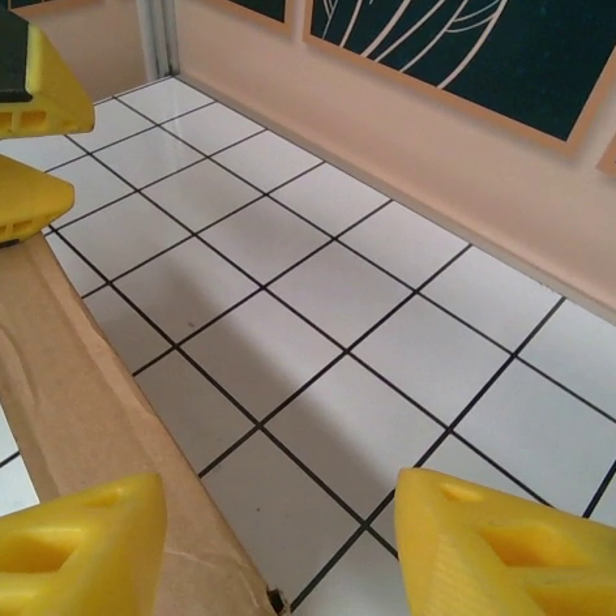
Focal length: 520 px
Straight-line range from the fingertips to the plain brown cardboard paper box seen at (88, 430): 13.4cm.
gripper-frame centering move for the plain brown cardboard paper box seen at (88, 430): Left 7.4cm; down 6.2cm.
